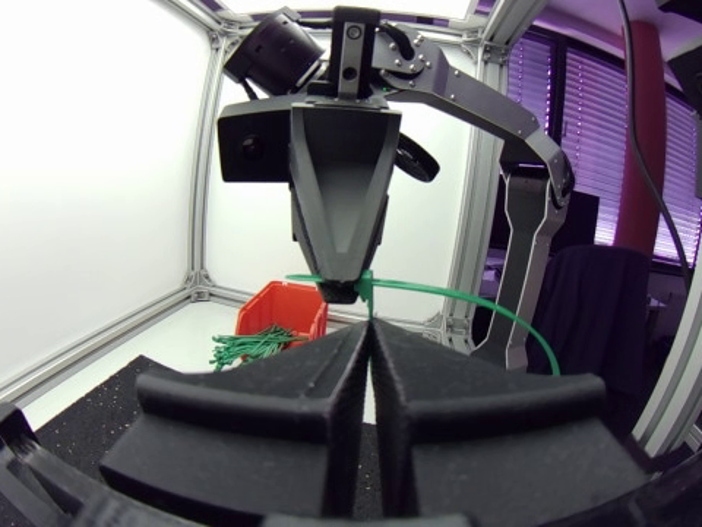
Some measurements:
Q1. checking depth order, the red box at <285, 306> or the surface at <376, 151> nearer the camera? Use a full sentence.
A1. Looking at the red box at <285, 306> and the surface at <376, 151>, the camera sits closer to the surface at <376, 151>.

